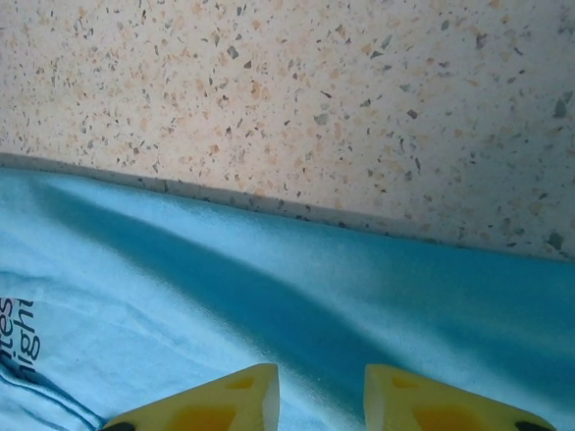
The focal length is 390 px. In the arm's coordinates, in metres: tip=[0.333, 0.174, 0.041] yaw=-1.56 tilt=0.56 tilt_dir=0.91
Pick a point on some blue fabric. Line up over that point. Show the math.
Blue fabric: pixel (142, 295)
Where the gripper would land: (358, 343)
Offset right in the picture ≈ -0.084 m
Offset up in the picture ≈ 0.007 m
Picture right, in the arm's axes = (cos(yaw), sin(yaw)) = (cos(-1.56), sin(-1.56)) = (0.011, -1.000)
Picture up, in the arm's axes = (-sin(yaw), cos(yaw)) = (1.000, 0.011)
Move = offset right × picture right + offset up × picture up = -0.084 × (0.011, -1.000) + 0.007 × (1.000, 0.011) = (0.006, 0.084) m
New position = tip + move = (0.333, 0.174) + (0.006, 0.084) = (0.339, 0.258) m
Length of the move = √(0.006² + 0.084²) = 0.084 m
Lined up before moving (within 0.02 m)? 0.084 ≥ 0.02, so no
